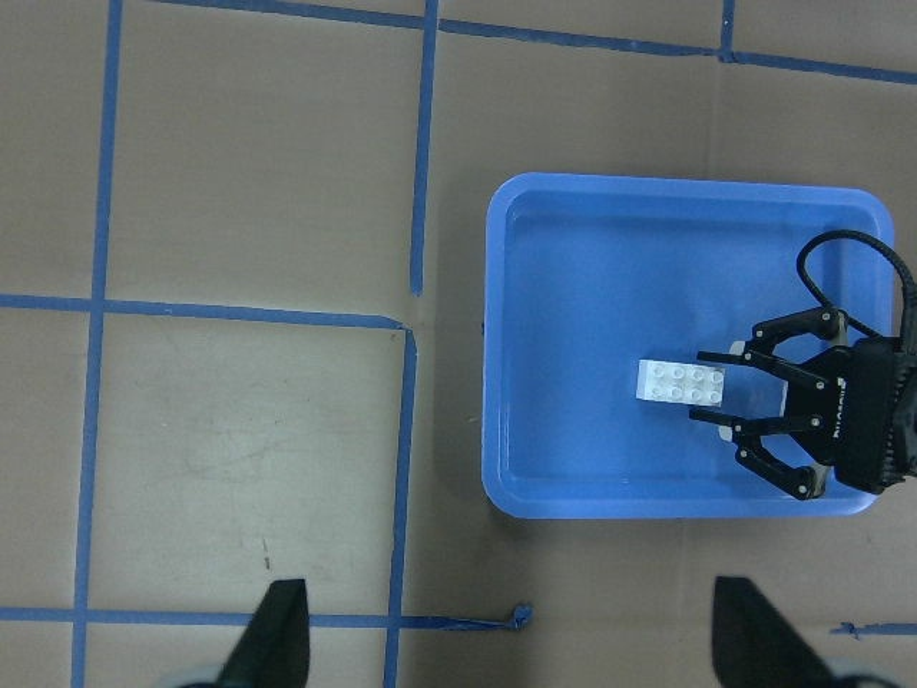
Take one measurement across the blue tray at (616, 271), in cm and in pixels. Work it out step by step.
True size ≈ 26.5 cm
Edges: (677, 516), (691, 180)
Size in the image = √((691 − 677)² + (516 − 180)²) = 336 px
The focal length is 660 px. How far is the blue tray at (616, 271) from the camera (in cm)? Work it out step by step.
Depth = focal length × true size ÷ size in the image = 660 × 26.5 ÷ 336 = 52.1 cm
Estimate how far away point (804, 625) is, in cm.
56.7
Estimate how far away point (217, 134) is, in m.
0.516
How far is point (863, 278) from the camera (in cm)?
55.2
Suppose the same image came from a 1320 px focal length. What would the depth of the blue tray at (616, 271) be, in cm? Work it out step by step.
Depth = focal length × true size ÷ size in the image = 1320 × 26.5 ÷ 336 = 104.1 cm
